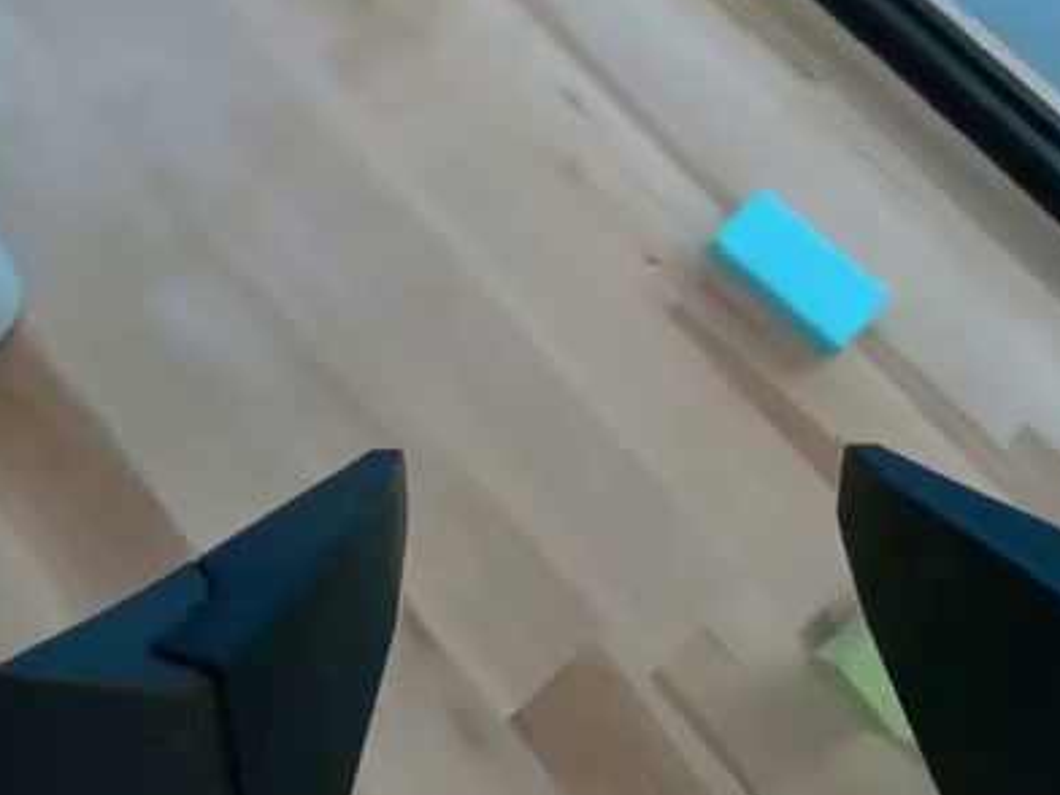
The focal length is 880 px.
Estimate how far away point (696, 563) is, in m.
0.30
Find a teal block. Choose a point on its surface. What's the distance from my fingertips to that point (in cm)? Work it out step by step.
Where the fingertips would meet: pixel (635, 479), depth ≈ 10.9 cm
Teal block: pixel (769, 250), depth ≈ 31.7 cm
Ahead = object depth - fingertip depth = 31.7 - 10.9 = 20.8 cm
Right of the fingertips ≈ 6.9 cm
Down from the fingertips ≈ -4.7 cm
Total distance = √(ahead² + right² + down²) = √(20.8² + 6.9² + (-4.7)²) = 22.4 cm
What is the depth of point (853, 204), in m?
0.34
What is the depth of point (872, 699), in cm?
26.1
